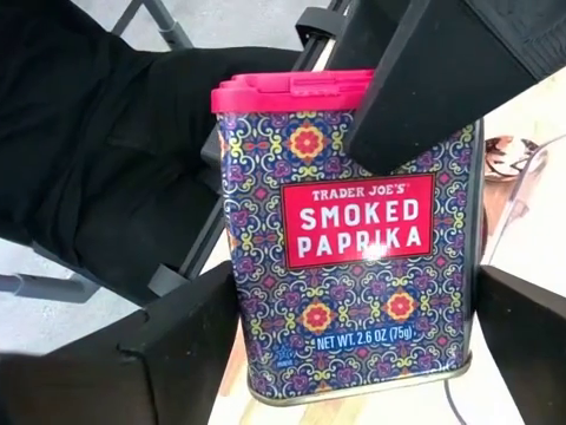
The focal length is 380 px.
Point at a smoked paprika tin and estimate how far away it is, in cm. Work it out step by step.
Location: (354, 242)
Endpoints: (341, 71), (378, 388)
Size in the image = sqrt((378 - 341)**2 + (388 - 71)**2) = 319 px
Real size ~ 8.0 cm
Distance = focal length * real size / size in the image = 380 * 8.0 / 319 = 9.5 cm
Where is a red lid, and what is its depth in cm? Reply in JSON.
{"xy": [328, 90], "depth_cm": 8.0}
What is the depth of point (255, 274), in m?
0.089
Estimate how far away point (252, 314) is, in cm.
9.2
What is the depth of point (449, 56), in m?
0.075
